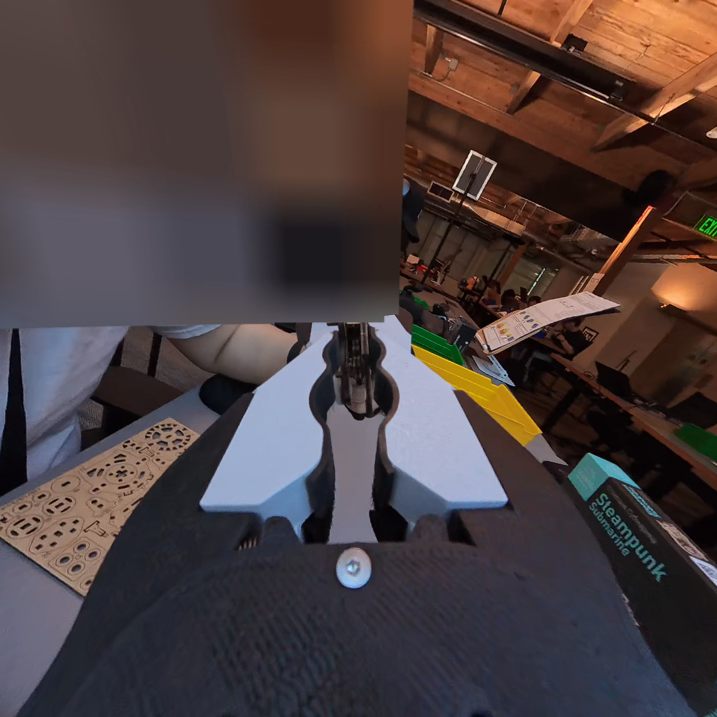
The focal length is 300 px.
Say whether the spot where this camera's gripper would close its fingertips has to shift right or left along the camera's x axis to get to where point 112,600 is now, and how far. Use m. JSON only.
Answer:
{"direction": "left", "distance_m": 0.039}

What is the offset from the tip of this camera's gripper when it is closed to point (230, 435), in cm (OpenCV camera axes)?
(-3.3, 3.4, -7.3)

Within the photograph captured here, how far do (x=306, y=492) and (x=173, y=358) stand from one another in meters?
1.848

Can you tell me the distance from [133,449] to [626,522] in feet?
1.608

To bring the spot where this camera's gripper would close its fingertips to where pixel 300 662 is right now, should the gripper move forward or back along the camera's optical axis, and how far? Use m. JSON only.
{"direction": "back", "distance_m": 0.113}

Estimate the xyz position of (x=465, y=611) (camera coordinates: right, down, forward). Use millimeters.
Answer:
(16, 38, 45)

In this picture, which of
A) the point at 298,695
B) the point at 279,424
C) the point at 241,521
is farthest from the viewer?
the point at 279,424

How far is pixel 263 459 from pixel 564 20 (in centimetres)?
426.1

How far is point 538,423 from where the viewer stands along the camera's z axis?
10.485 feet

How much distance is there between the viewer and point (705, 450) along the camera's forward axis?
1565 millimetres

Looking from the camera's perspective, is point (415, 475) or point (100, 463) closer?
point (415, 475)

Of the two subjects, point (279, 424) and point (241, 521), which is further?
point (279, 424)

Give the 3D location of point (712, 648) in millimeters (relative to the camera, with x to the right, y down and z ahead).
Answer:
(233, 191, 198)

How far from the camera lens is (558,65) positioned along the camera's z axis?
2921mm

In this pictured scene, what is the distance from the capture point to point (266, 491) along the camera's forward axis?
0.066 m

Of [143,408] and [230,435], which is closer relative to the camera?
[230,435]

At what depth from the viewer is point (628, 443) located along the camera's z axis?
6.423 ft

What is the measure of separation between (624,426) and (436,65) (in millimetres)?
4797

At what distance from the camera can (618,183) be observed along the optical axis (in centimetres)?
408.7

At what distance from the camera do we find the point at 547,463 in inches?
24.72

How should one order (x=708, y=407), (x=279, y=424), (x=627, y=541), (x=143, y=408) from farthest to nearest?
(x=708, y=407)
(x=143, y=408)
(x=627, y=541)
(x=279, y=424)

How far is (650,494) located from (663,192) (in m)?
4.280

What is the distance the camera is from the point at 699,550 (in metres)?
0.247

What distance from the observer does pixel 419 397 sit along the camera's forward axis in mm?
92

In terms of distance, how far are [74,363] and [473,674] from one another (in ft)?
1.218

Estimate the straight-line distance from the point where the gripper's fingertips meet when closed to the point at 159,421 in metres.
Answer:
0.330

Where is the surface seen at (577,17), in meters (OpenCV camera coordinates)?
(1.800, -2.808, 2.476)
